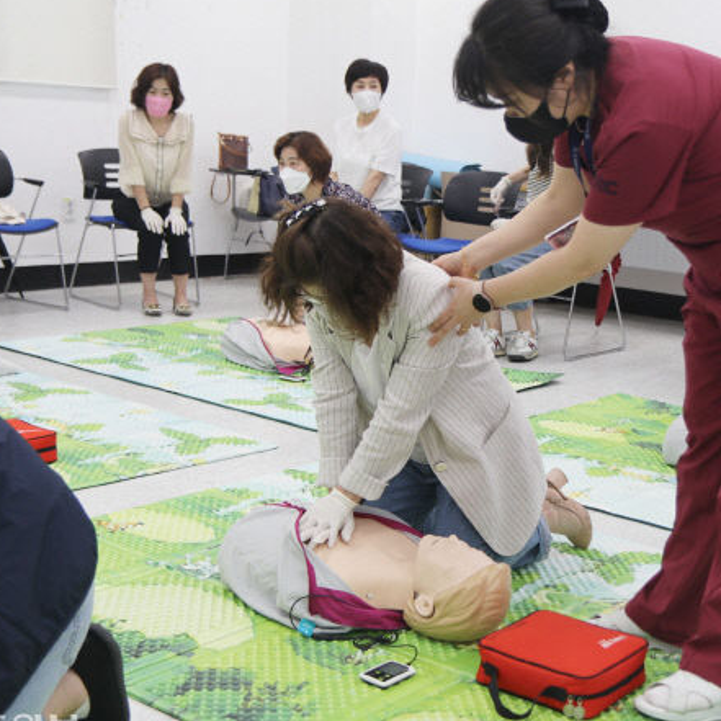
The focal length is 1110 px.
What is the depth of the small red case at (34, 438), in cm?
315.0
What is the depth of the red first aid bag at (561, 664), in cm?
192.6
